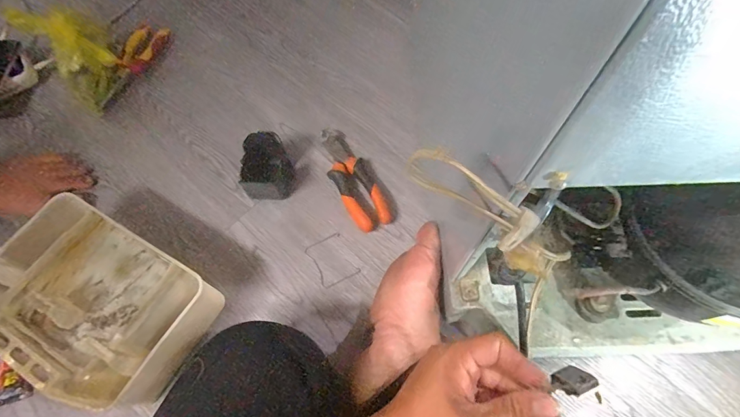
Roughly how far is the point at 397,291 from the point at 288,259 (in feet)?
0.552

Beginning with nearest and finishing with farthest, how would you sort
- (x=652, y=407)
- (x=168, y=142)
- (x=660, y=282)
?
1. (x=660, y=282)
2. (x=652, y=407)
3. (x=168, y=142)

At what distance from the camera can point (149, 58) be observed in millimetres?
703

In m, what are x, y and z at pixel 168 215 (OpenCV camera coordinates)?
(-0.291, 0.011, 0.559)

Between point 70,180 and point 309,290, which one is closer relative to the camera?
point 309,290

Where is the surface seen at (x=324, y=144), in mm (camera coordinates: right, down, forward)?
(-72, -100, 607)

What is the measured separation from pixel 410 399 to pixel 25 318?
0.458 metres

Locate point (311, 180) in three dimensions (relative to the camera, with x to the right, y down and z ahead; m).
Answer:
(-0.089, -0.043, 0.587)

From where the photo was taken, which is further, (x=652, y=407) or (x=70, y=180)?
(x=70, y=180)

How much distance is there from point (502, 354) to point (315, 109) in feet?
1.801

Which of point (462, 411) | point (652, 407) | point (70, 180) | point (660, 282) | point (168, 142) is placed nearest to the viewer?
point (462, 411)

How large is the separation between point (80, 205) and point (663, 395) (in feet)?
2.414

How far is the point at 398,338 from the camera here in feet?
1.418

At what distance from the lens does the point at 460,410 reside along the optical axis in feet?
0.871

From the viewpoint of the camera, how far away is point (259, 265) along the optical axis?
0.543 meters

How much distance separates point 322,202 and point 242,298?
172 millimetres

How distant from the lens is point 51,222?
1.548 feet

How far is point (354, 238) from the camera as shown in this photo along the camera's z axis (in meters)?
0.548

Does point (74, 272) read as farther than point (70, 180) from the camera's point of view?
No

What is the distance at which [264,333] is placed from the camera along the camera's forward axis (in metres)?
0.397

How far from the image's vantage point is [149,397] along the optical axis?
44.4 centimetres

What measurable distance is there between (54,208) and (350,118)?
449 mm

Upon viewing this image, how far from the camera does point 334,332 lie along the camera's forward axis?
1.658 feet
